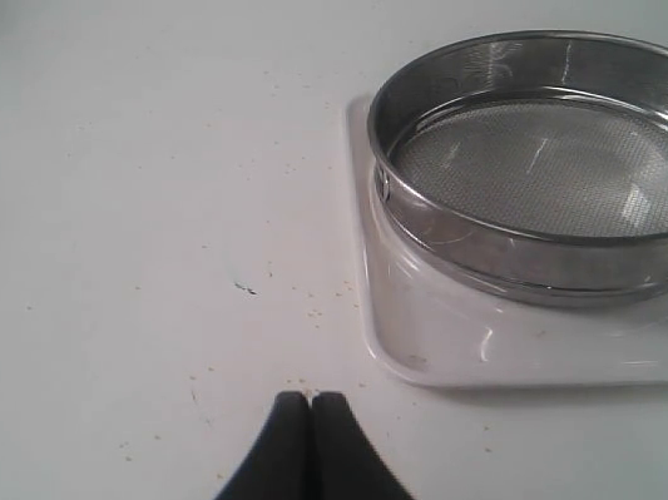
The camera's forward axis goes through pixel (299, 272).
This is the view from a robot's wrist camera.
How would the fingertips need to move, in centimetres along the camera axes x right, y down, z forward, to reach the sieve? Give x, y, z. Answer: (15.0, -10.7, 27.2)
